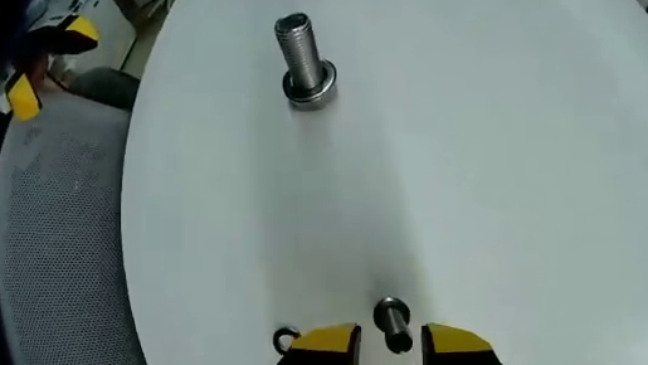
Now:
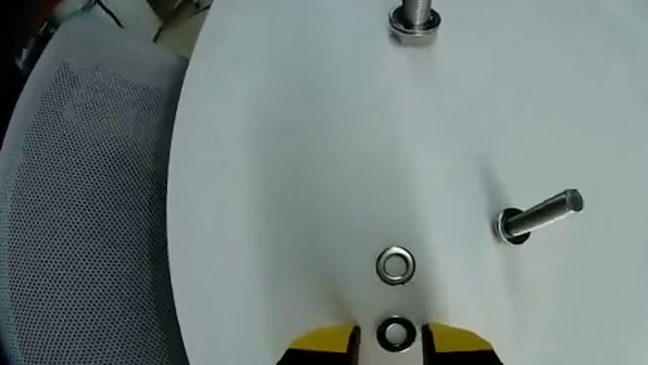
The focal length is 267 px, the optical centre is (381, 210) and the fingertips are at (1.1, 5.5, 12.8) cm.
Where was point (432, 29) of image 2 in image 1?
[325, 89]
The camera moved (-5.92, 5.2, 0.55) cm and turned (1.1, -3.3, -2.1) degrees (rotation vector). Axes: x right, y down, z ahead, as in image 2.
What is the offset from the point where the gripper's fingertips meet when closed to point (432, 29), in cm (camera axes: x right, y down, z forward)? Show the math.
Same point in image 1: (325, 89)
Lens distortion: too large to triangulate
Depth by eye: about 14.9 cm
Right of the camera: about 3.4 cm
Down from the camera: about -12.3 cm
Offset = (right, down, depth) - fingertips = (3.4, -12.3, 14.9) - (1.1, 5.5, 12.8) = (2.3, -17.8, 2.1) cm
If I closed now, would that point be between the fingertips? no
